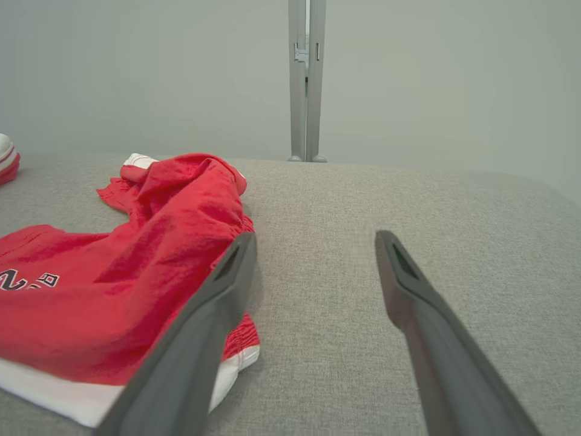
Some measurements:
Say how far the point at (12, 44) is from the point at (119, 56). Answer in inches. Say it as you would aloud. -> ten inches
Which one is closer to the lens, the point at (66, 301) or the point at (119, 56), in this image? -> the point at (66, 301)
camera to the point at (143, 76) distance pls
Answer in inches. Say it as you would aloud. -> twenty-eight inches
Can you tell me whether the point at (12, 44) or the point at (353, 211) is closer to the camera? -> the point at (353, 211)
